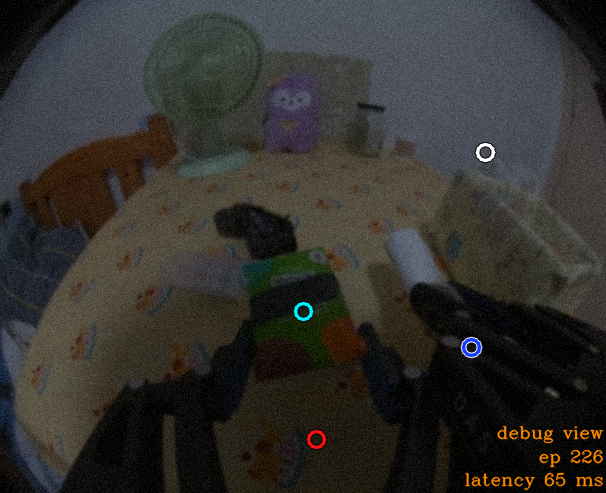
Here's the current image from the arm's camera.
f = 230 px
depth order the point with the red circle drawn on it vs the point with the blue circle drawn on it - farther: the point with the red circle drawn on it
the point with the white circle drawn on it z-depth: 613 millimetres
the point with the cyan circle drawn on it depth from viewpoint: 106 millimetres
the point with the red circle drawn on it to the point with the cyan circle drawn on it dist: 78 millimetres
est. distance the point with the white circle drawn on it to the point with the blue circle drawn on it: 960 millimetres
